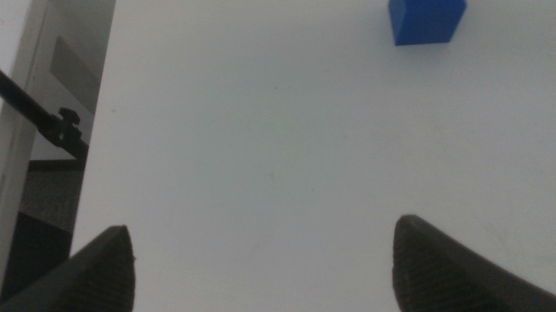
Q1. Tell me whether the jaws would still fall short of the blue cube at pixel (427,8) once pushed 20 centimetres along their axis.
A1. yes

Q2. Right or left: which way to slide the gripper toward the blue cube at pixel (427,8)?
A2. right

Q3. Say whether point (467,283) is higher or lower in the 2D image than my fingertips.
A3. lower

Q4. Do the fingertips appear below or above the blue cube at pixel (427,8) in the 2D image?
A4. below

